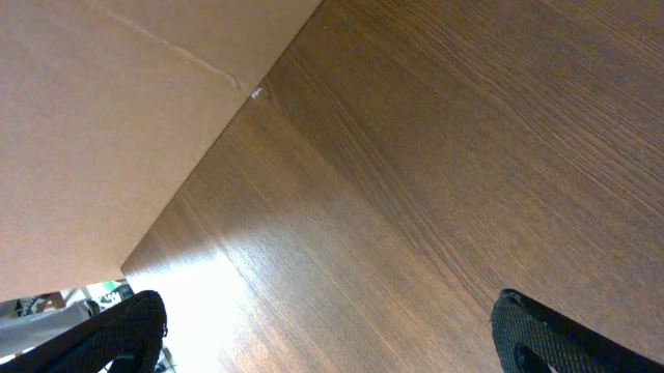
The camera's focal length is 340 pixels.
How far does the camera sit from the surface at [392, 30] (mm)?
It's roughly 404 millimetres from the lens.
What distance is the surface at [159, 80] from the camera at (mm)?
It's 364 millimetres away.
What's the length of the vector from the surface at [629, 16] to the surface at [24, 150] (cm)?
Straight line: 58.7 centimetres.
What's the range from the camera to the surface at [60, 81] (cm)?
It's about 29.6 centimetres away.
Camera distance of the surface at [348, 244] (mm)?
It's 410 millimetres away.
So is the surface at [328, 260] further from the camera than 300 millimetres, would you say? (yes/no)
yes
